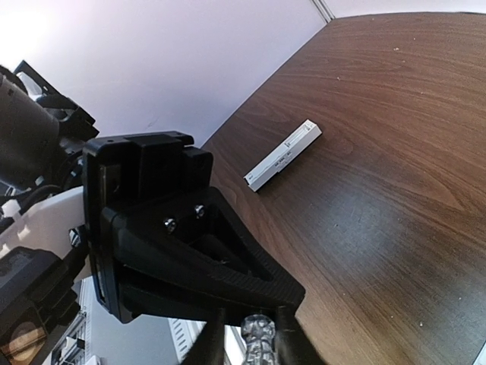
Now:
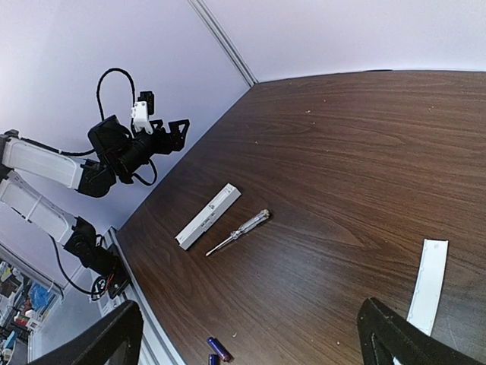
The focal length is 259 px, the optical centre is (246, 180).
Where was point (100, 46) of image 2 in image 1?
out of view
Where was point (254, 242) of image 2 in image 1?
[335, 189]
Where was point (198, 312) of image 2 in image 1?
hidden
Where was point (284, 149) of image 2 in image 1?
[371, 87]
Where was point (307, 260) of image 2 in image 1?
[397, 217]
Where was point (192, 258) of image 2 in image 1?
[262, 201]
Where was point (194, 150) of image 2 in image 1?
[267, 85]
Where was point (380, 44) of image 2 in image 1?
out of view
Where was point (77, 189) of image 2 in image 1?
moved
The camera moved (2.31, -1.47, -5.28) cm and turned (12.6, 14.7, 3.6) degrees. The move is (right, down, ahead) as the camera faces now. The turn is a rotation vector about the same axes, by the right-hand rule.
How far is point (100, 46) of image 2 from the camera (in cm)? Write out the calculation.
In image 1: out of view, so can't triangulate
Estimated depth ≈ 60.7 cm
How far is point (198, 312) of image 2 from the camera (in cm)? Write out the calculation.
In image 1: hidden, so can't triangulate
Estimated depth ≈ 34.9 cm
